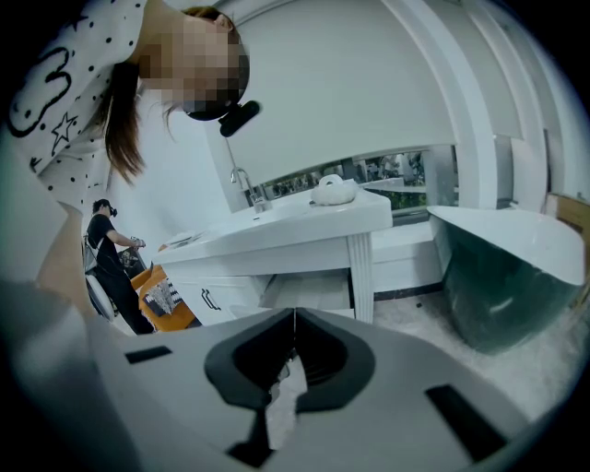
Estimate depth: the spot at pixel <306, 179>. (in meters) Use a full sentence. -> The z-distance from the camera to the spot at pixel <306, 179> is 1.237 m.
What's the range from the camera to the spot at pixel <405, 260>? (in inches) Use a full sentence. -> The distance between the lens and the spot at pixel <405, 260> is 27.8 in.
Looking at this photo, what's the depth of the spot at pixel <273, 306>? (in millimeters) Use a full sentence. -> The depth of the spot at pixel <273, 306> is 436 mm.
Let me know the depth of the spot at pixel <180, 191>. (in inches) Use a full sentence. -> The estimated depth of the spot at pixel <180, 191> from the camera is 36.6 in.
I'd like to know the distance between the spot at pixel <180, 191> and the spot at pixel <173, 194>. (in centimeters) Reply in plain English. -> Straight-line distance, the spot at pixel <180, 191> to the spot at pixel <173, 194>: 12.4 cm.
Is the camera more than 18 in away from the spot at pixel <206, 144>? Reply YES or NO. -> YES
